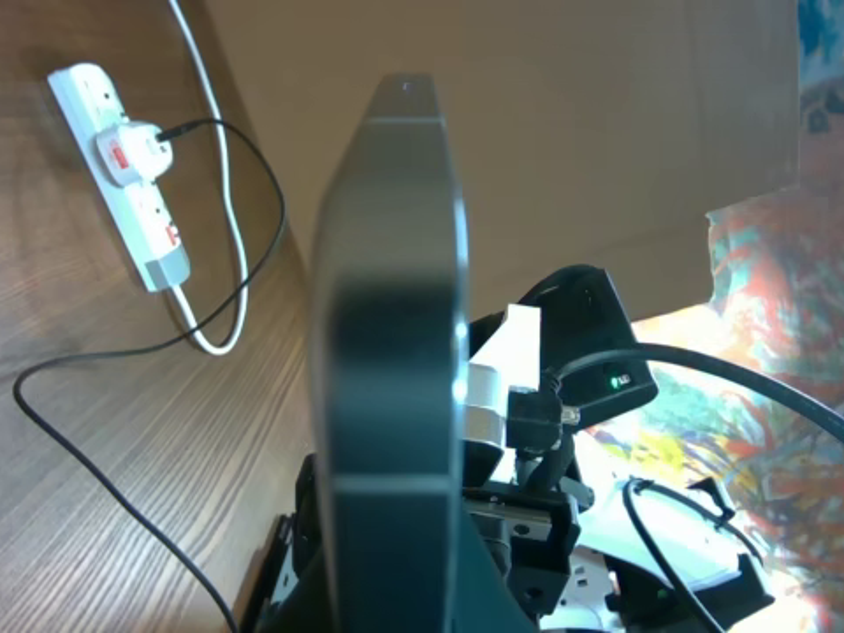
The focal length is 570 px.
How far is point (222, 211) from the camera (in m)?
0.72
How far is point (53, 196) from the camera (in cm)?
44.8
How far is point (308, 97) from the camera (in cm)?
85.5
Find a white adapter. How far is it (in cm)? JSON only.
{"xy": [108, 134], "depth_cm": 47.2}
